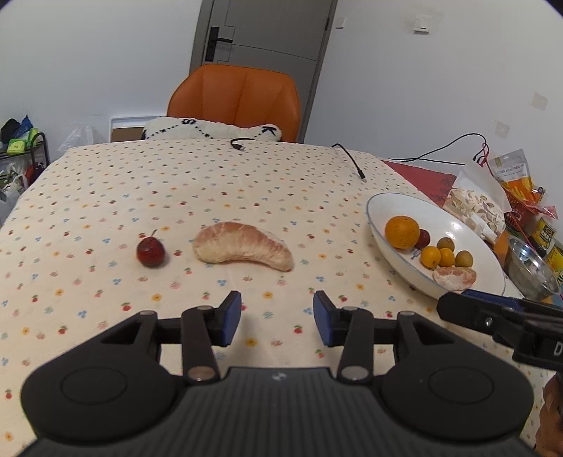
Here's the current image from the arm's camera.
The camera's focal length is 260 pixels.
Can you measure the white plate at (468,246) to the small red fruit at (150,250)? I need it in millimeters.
approx. 391 millimeters
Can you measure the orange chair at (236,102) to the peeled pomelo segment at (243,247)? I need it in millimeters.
approx. 818 millimeters
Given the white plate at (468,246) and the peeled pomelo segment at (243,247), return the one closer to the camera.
the peeled pomelo segment
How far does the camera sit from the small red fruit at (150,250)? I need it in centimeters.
approx. 19 centimeters
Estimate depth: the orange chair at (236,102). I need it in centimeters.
approx. 87 centimeters
